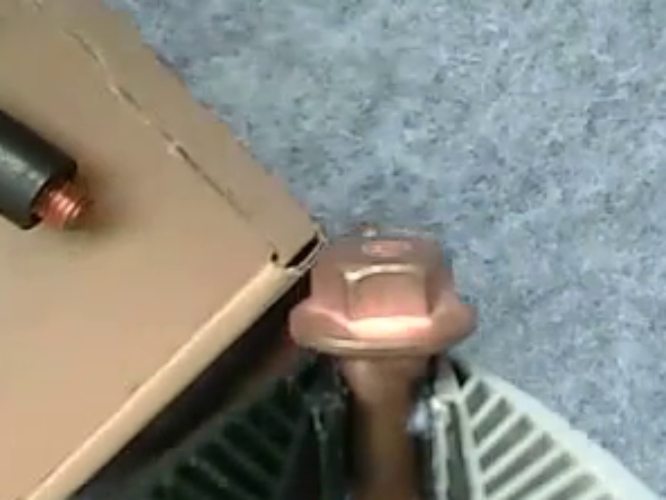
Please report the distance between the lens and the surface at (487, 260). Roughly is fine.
9 in
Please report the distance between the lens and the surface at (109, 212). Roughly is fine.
9 in
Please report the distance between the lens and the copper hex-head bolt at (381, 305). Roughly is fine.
5 in
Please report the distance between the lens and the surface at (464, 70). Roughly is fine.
8 in
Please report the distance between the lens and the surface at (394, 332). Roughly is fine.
4 in
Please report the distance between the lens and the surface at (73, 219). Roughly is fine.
8 in
